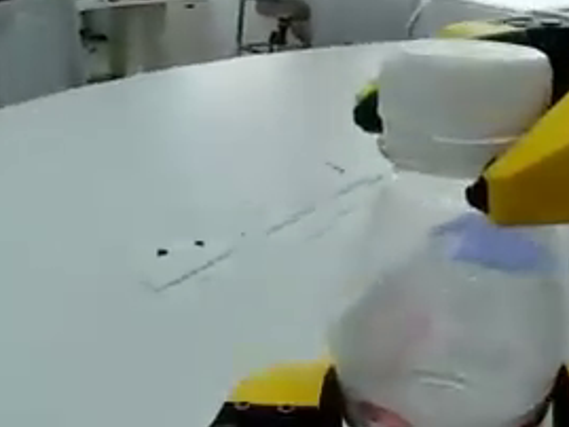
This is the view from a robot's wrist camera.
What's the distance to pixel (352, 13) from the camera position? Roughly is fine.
The camera is 108 in from pixel (352, 13).
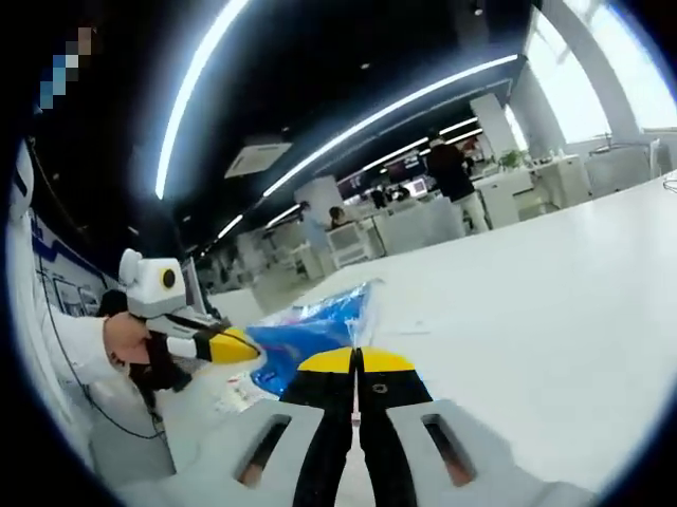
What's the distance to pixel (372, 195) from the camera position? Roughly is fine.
The camera is 146 in from pixel (372, 195).
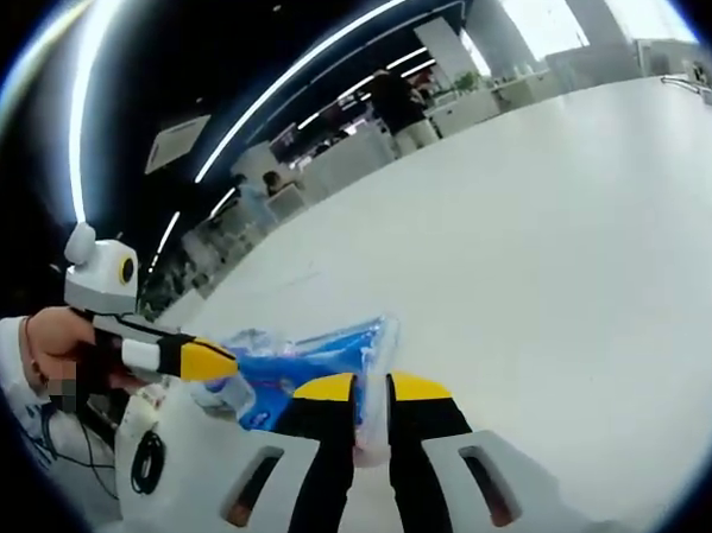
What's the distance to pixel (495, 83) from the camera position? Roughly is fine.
The camera is 78 in from pixel (495, 83).
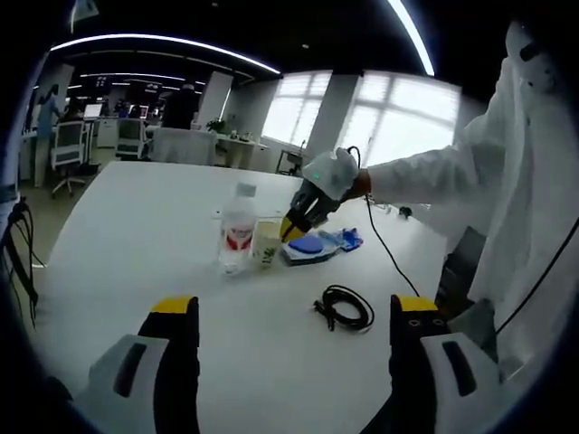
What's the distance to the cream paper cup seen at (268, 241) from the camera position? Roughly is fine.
The camera is 14 in from the cream paper cup seen at (268, 241).
